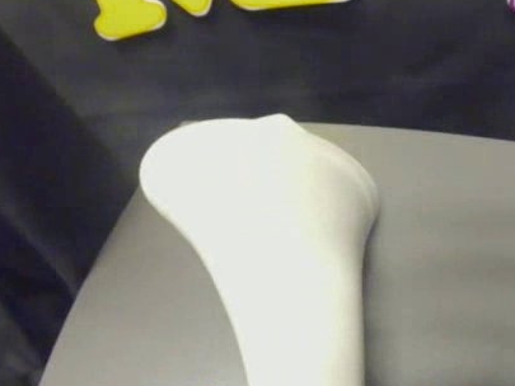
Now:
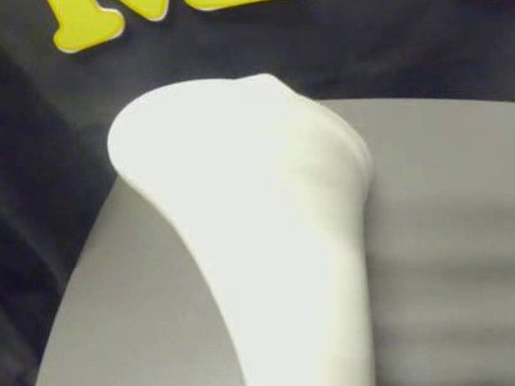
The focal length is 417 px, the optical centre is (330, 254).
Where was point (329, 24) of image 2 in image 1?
[377, 34]
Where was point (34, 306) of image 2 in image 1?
[43, 310]
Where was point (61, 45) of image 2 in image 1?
[102, 31]
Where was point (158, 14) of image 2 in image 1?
[201, 9]
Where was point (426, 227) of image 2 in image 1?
[442, 278]
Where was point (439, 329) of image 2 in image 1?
out of view
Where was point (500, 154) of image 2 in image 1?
out of view
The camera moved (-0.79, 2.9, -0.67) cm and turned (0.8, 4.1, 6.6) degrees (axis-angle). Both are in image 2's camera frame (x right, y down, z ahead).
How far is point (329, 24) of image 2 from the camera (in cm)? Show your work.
In image 1: (377, 34)
Lens distortion: too large to triangulate
Depth ≈ 46.0 cm
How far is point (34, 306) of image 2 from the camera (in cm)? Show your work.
In image 1: (43, 310)
Lens distortion: too large to triangulate
Depth ≈ 19.8 cm
